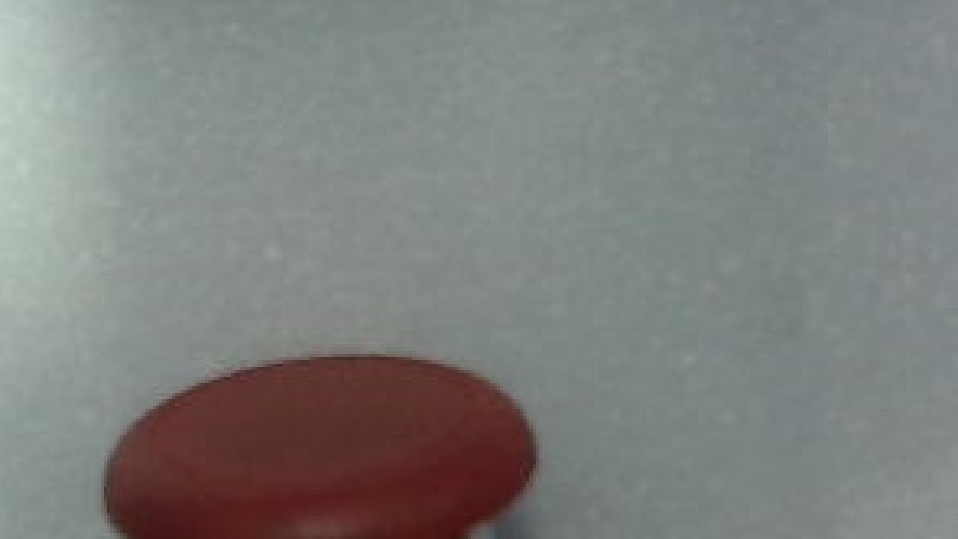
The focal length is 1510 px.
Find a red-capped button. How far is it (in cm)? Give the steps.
Pixel: (339, 475)
Edge pixels: (108, 478), (527, 478)
Apparent size = 527 - 108 = 419 px
True size ~ 3.7 cm
Depth = focal length * true size / apparent size = 1510 * 3.7 / 419 = 13.3 cm
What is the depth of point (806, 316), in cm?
15.6
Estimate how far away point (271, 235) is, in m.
0.153
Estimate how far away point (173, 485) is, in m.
0.129
